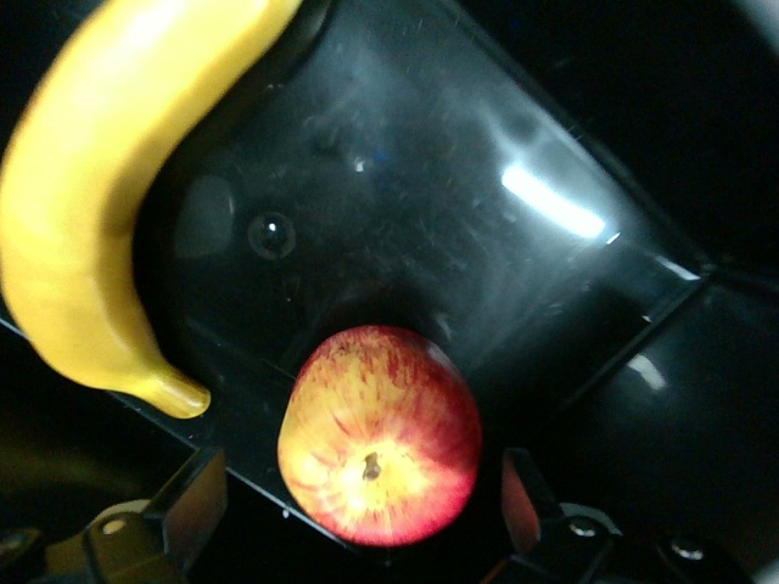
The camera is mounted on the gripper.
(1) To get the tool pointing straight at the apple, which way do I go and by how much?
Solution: Move the gripper 0.6 centimeters right and 2.4 centimeters up.
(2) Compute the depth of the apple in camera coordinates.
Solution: The depth is 14.1 centimeters.
